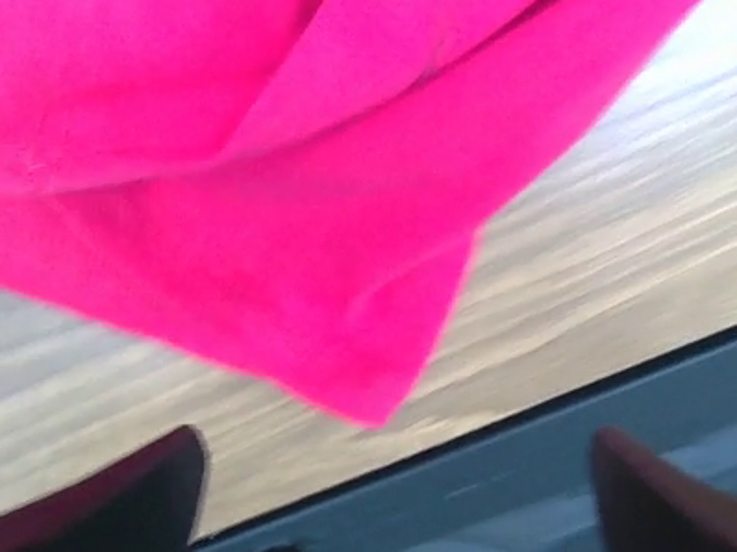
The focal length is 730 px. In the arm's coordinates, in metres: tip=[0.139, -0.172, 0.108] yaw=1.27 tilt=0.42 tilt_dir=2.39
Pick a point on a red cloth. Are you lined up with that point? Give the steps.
Red cloth: pixel (226, 126)
Spot straight below the gripper: (347, 275)
Gap right in the image ≈ -0.031 m
Gap up in the image ≈ 0.048 m
Image right, in the arm's axes = (cos(yaw), sin(yaw)) = (cos(1.27), sin(1.27)) = (0.296, 0.955)
Image up, in the arm's axes = (-sin(yaw), cos(yaw)) = (-0.955, 0.296)
Move = gap right × image right + gap up × image up = -0.031 × (0.296, 0.955) + 0.048 × (-0.955, 0.296) = (-0.055, -0.015) m
Goal = tip + move = (0.139, -0.172) + (-0.055, -0.015) = (0.084, -0.187) m
Length of the move = √((-0.055)² + (-0.015)²) = 0.057 m
Lined up (within 0.02 m)? 0.057 ≥ 0.02, so no
